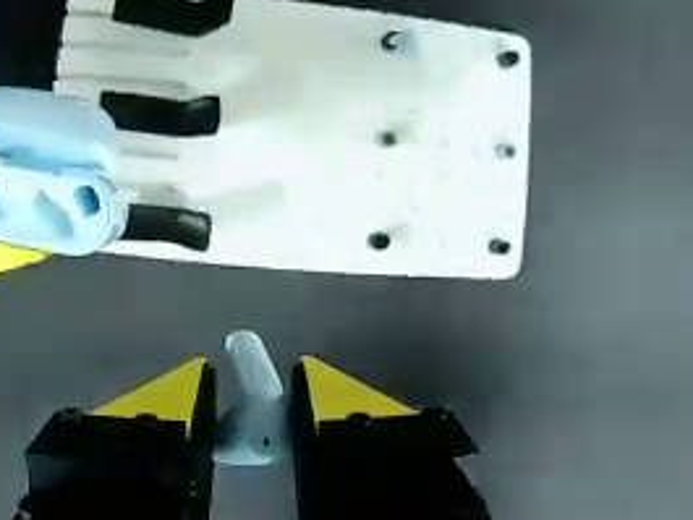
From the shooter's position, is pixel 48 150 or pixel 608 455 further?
pixel 608 455

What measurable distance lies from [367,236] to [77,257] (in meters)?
0.173

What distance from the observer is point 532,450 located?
0.382m

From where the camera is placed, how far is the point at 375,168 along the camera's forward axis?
32.5cm

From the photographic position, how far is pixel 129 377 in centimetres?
31.6

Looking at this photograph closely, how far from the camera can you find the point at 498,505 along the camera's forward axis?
0.383 metres

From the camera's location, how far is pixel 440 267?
341mm

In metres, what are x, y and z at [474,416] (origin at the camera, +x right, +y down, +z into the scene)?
(0.090, 0.110, 0.368)

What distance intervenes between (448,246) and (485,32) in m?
0.140

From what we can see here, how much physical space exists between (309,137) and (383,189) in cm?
5.3

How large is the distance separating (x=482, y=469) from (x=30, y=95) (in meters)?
0.367

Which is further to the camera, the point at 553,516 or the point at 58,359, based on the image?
the point at 553,516

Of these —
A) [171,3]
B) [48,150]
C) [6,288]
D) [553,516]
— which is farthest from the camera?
[553,516]

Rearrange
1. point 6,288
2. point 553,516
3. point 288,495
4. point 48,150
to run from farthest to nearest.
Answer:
1. point 553,516
2. point 288,495
3. point 6,288
4. point 48,150

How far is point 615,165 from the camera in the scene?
370 mm

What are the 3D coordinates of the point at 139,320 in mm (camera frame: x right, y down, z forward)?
(-121, 39, 314)

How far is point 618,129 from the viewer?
0.368m

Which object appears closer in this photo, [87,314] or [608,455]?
[87,314]

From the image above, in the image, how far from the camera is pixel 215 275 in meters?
0.320

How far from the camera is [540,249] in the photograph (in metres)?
0.362

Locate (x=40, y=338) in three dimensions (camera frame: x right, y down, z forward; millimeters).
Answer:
(-184, 55, 302)

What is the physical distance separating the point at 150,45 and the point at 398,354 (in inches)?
9.53

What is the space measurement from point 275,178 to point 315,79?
6.3cm
